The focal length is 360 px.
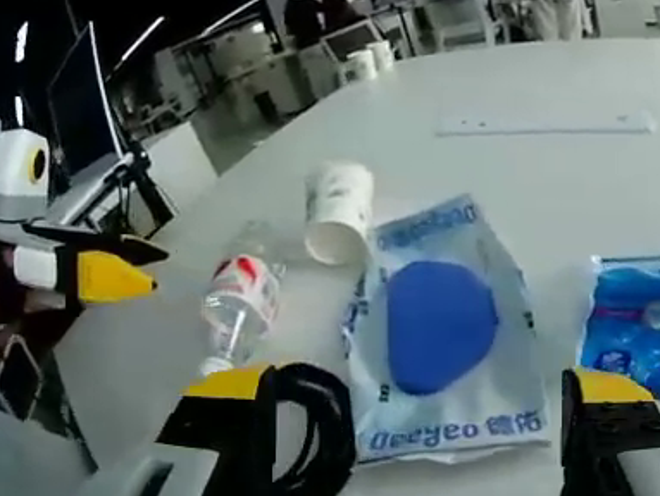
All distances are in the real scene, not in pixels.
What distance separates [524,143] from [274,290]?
0.32m

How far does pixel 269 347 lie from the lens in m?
0.29

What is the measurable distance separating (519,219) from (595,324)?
139 millimetres

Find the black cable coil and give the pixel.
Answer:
(316,433)

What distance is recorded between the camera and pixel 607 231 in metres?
0.22

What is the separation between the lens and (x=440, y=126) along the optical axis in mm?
499

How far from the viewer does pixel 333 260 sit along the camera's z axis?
1.101 ft

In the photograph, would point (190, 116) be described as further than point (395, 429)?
Yes

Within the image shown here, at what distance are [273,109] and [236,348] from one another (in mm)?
4812

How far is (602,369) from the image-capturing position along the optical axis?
14.6 centimetres

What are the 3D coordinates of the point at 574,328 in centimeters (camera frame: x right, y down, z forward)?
(14.8, 5.5, 18.5)

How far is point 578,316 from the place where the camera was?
190 millimetres

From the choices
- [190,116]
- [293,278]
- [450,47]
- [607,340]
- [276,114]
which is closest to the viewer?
[607,340]

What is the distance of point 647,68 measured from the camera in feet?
1.33

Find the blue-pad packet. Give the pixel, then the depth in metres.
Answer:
(445,345), 0.214 metres

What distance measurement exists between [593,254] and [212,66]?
19.255ft

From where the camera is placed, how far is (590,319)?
0.16 meters

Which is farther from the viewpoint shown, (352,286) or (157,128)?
(157,128)

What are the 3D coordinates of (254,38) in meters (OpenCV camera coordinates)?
(-1.366, -3.216, 4.998)
